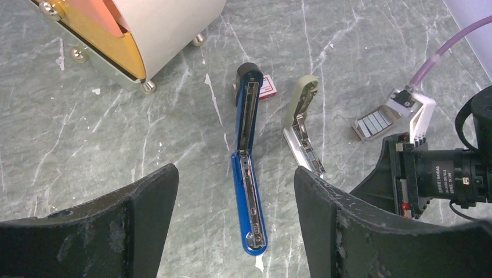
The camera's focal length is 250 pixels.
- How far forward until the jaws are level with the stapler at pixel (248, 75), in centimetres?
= 15.2
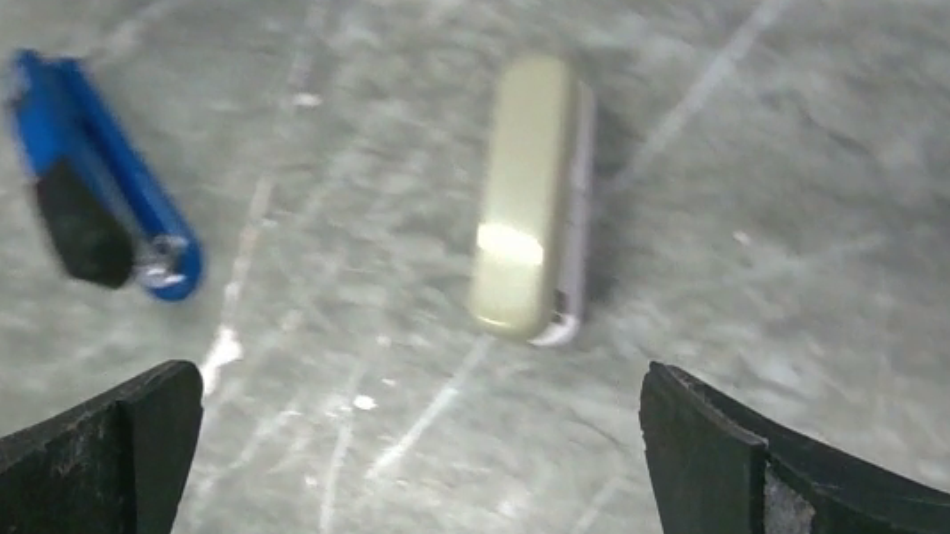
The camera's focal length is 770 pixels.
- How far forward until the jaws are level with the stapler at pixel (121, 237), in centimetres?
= 15.4
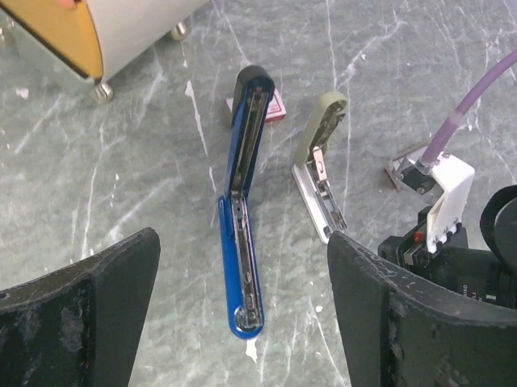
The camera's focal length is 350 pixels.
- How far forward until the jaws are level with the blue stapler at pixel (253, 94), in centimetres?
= 15.8
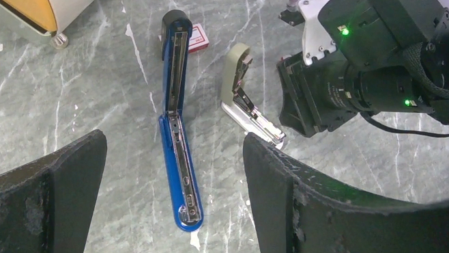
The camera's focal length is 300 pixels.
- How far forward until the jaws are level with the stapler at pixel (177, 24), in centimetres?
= 15.9
